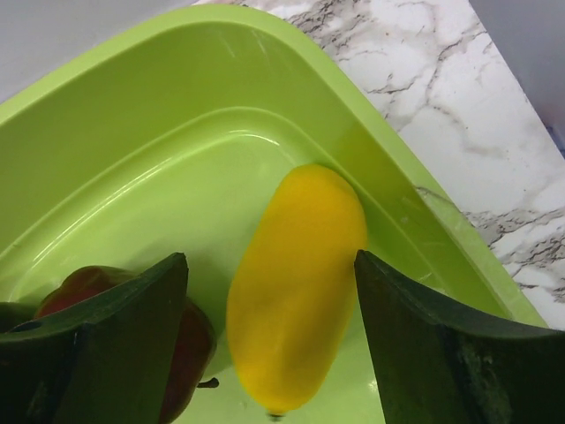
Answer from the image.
Measured sideways from the fingers, the position of the tray at pixel x=388, y=177 is 2.0 inches right.
The gripper's remaining advance to be level with the tray at pixel x=388, y=177 is 1.0 inches.
